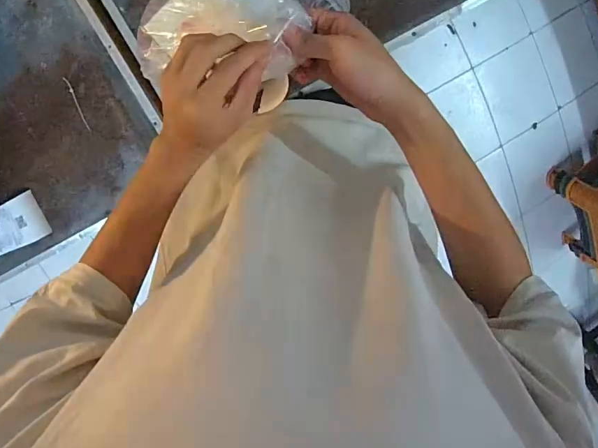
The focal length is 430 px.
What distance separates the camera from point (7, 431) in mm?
211

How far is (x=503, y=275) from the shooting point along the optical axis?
36.8 centimetres

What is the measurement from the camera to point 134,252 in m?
0.39

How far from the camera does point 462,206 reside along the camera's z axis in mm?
365

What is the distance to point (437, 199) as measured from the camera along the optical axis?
375 mm

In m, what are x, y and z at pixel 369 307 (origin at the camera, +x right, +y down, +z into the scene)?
(0.045, 0.051, 0.261)

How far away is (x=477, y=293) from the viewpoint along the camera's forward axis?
376 millimetres

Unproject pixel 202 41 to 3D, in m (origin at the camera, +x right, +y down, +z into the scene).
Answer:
(-0.070, -0.141, 0.304)

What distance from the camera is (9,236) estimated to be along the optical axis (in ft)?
1.97

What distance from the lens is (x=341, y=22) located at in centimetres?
32.6

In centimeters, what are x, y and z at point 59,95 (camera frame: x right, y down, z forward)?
(-33.7, -18.2, 52.6)

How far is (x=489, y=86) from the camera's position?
4.449 feet
